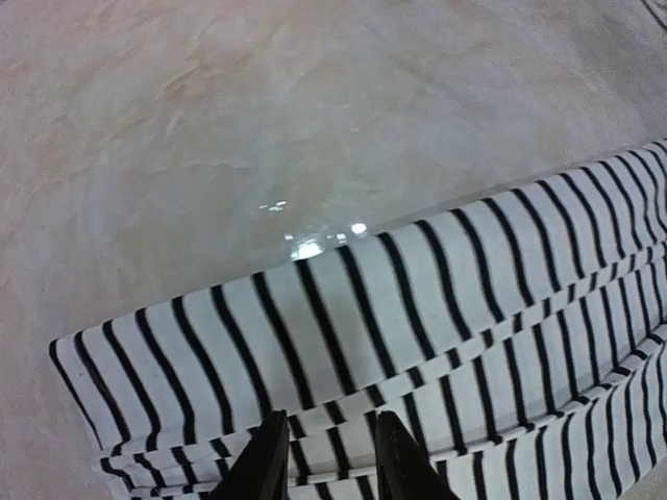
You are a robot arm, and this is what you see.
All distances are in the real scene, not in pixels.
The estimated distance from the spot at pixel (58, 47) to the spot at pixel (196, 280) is 7.9 in.
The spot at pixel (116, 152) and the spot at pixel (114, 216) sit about 1.4 in from each other.
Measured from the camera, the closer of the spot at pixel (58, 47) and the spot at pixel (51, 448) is the spot at pixel (51, 448).
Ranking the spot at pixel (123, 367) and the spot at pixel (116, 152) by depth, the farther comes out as the spot at pixel (116, 152).
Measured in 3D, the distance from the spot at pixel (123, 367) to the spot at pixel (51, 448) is 3.4 in.
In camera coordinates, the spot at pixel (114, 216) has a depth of 6.1 in.
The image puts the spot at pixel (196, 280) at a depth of 6.0 in.
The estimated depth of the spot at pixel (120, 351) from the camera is 5.4 in.
